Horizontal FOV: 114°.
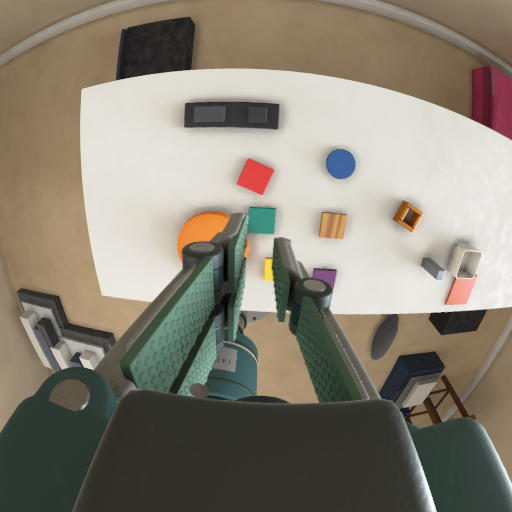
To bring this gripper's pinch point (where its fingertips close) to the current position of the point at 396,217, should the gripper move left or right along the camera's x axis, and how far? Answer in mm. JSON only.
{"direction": "right", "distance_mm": 305}

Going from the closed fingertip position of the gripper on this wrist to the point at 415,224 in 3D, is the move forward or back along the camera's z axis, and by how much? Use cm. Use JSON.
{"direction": "forward", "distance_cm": 31.4}

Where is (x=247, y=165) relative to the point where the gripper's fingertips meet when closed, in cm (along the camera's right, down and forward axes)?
(-1.8, -18.0, 29.7)

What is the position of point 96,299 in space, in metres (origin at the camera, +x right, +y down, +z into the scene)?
(-1.278, 0.349, 1.766)

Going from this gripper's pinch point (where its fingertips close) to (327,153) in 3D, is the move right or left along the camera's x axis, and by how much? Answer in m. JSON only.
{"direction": "right", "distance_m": 0.139}

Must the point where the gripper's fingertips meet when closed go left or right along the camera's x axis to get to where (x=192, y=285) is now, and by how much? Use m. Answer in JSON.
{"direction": "left", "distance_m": 0.025}

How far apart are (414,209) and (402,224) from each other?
4.4cm

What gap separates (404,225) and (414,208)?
0.145 feet

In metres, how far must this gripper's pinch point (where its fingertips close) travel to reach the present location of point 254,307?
0.455

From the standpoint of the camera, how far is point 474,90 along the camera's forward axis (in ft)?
3.333

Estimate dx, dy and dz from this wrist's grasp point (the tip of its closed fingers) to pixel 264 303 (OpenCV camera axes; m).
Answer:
(0.018, 0.108, 0.433)

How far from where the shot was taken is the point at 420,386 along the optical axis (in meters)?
1.697

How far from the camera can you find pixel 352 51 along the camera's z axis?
105.4 centimetres

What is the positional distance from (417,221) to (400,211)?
0.048 meters

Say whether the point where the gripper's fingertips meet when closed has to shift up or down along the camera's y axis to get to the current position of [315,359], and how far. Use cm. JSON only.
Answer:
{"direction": "down", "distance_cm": 3.6}

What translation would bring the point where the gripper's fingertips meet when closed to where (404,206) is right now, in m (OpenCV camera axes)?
(0.317, -0.113, 0.306)

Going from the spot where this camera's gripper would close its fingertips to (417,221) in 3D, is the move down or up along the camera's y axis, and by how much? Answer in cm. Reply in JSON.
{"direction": "up", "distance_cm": 8.3}

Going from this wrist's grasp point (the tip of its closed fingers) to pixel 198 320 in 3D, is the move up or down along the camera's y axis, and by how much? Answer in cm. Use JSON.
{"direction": "down", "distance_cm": 2.0}

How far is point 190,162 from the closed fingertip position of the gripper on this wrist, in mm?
386

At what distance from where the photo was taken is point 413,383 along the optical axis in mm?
1752
